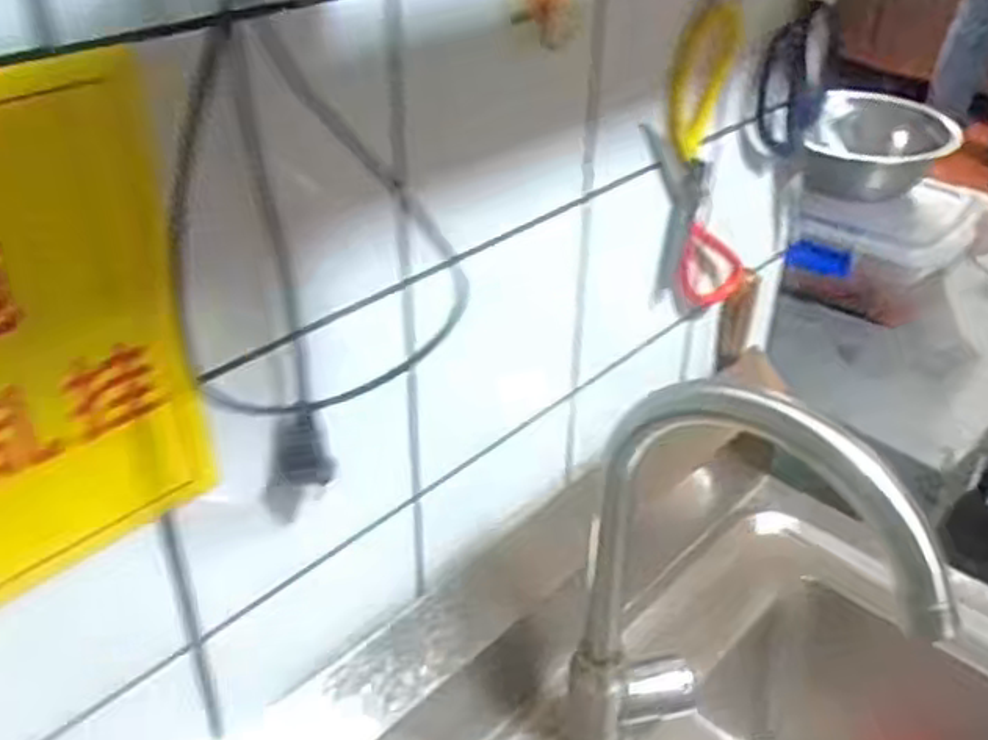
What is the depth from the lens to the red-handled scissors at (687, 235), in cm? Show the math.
Edge pixels: (667, 141), (682, 313)
Physical size across the view ≈ 12.6 cm
Apparent size = sqrt((682 - 667)^2 + (313 - 141)^2) = 173 px
Focal length ≈ 950 px
Depth = focal length * physical size / apparent size = 950 * 12.6 / 173 = 69.2 cm
